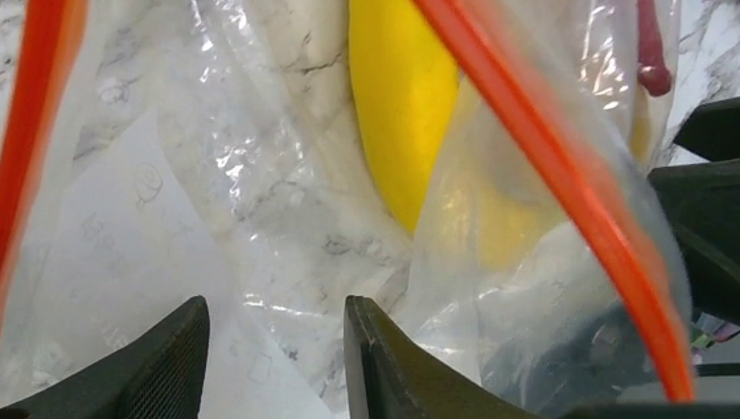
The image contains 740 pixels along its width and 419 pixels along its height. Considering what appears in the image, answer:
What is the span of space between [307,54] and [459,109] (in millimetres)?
55

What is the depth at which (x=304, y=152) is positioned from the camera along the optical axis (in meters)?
0.202

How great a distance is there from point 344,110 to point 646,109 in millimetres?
111

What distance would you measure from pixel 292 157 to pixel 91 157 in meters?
0.068

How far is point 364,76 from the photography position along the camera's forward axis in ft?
0.628

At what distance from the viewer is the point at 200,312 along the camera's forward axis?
0.128m

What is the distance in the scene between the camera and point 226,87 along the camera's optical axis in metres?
0.177

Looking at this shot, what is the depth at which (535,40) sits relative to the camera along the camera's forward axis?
20.8 centimetres

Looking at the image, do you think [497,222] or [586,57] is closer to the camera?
[586,57]

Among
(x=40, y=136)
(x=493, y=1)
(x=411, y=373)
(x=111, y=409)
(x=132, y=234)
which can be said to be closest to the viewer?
(x=111, y=409)

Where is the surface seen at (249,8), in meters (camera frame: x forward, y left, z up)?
(0.174, 0.037, 0.061)

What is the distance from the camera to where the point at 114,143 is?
160 millimetres

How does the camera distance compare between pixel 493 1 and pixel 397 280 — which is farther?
pixel 397 280

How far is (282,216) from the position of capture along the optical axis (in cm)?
20.4

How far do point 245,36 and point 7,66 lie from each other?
0.068 metres

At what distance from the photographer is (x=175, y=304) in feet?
0.613

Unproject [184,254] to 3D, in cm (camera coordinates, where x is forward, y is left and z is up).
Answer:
(18.4, 6.2, -1.5)

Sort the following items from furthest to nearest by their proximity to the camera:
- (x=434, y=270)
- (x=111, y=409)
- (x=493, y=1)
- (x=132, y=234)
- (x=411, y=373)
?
(x=434, y=270) > (x=493, y=1) > (x=132, y=234) > (x=411, y=373) > (x=111, y=409)

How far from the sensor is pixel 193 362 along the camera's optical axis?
11.9cm

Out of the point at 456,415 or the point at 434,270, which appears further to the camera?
the point at 434,270

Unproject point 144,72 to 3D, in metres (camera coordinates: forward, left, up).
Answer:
(0.160, 0.065, 0.040)

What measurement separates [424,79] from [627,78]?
78 millimetres
